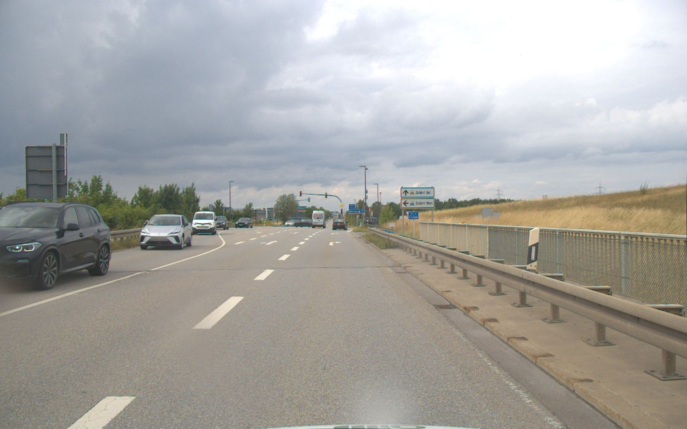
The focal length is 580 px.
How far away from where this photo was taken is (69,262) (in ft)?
41.0

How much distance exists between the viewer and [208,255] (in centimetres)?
2350

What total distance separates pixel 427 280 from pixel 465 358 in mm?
7178

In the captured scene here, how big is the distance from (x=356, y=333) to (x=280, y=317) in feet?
5.42

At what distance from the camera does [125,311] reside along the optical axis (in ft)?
29.9

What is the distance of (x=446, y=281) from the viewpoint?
42.5 feet

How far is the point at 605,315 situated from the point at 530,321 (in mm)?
2334

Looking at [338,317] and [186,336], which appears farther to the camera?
[338,317]

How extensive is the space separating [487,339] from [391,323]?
158 centimetres

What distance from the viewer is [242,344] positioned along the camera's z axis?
697 centimetres

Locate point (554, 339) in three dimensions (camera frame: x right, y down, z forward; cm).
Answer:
(241, 144, 678)

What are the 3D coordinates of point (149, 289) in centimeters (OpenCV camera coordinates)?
(-421, 157, 1217)

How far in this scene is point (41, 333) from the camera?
750 centimetres

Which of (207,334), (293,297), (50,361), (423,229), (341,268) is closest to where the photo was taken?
(50,361)

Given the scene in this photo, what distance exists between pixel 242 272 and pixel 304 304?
6353 millimetres

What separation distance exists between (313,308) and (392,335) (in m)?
2.46

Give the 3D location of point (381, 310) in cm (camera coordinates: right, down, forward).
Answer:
(54, 157, 960)

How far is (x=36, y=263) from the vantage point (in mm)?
11501

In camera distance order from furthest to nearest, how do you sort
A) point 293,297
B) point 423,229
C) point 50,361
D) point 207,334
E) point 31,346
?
point 423,229 > point 293,297 > point 207,334 > point 31,346 > point 50,361

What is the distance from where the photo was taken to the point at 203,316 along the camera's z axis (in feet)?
29.1

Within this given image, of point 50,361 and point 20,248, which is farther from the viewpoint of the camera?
point 20,248

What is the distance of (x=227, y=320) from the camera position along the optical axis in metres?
8.49
